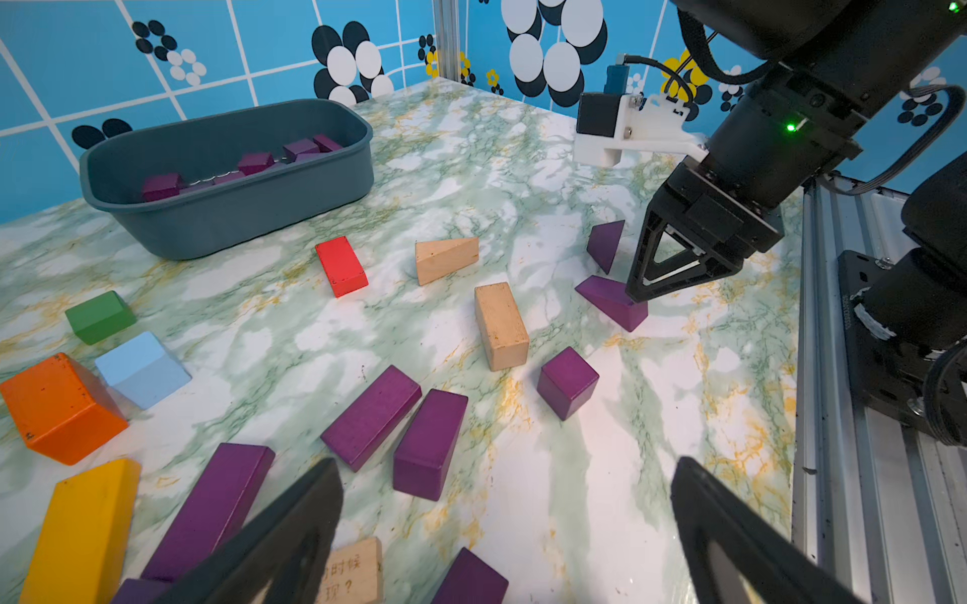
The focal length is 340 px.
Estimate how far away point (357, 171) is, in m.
0.378
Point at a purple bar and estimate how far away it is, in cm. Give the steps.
Location: (430, 443)
Edge pixels: (404, 435), (453, 450)
Size in the image = √((453 − 404)² + (450 − 435)²) = 51 px
Physical size ≈ 3.2 cm
Depth = focal length × physical size ÷ size in the image = 340 × 3.2 ÷ 51 = 21.3 cm
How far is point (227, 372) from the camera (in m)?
0.249
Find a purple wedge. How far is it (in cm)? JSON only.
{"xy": [612, 305], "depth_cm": 29.6}
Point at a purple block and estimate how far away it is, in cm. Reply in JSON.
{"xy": [469, 577], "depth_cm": 17.4}
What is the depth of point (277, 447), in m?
0.217
